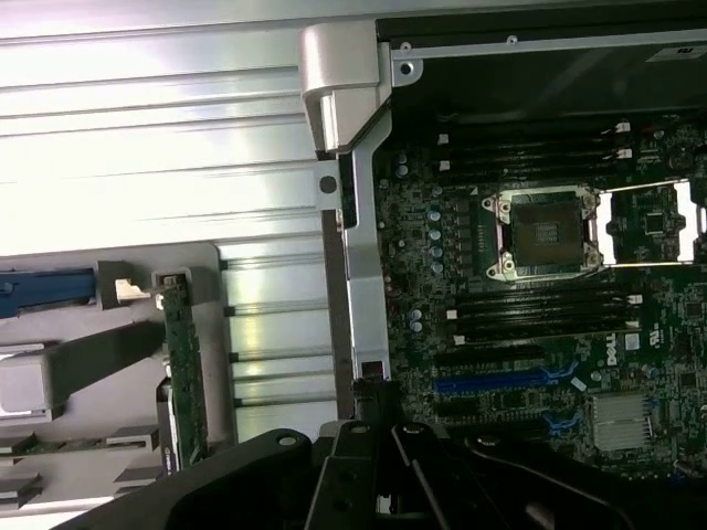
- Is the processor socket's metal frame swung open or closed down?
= The metal frame is swung open, away from the socket.
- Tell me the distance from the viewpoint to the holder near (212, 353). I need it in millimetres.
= 369
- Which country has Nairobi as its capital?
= Nairobi is the capital of Kenya.
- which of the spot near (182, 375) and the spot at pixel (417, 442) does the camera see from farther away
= spot near (182, 375)
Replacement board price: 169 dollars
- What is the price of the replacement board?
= The replacement board costs 169 dollars.
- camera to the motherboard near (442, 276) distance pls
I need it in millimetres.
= 355
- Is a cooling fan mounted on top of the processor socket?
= No, it's uncovered.
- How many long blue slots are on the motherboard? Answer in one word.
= One
